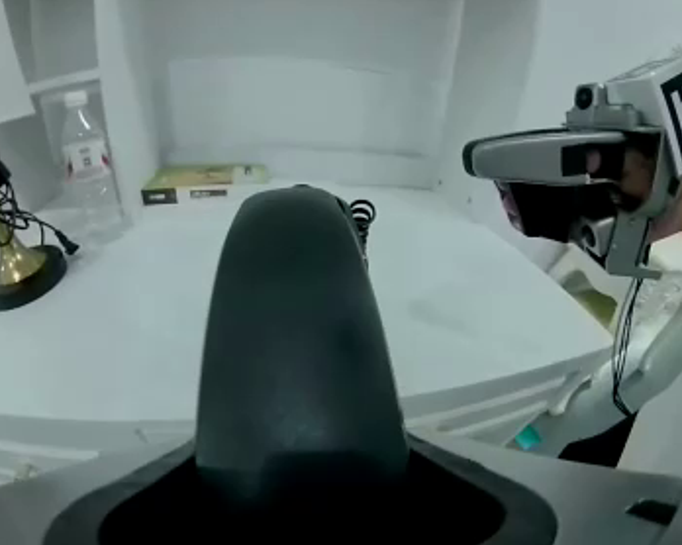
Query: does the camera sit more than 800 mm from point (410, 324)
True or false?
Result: False.
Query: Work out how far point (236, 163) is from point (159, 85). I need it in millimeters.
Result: roughly 240 mm
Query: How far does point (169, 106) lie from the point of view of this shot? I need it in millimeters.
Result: Around 529 mm.
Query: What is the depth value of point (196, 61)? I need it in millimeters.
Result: The camera is 501 mm from point (196, 61).
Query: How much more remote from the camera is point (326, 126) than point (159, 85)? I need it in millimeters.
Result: Approximately 158 mm.
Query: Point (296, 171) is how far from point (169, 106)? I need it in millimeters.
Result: 321 mm
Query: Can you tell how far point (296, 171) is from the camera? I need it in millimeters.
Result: That's 673 mm.
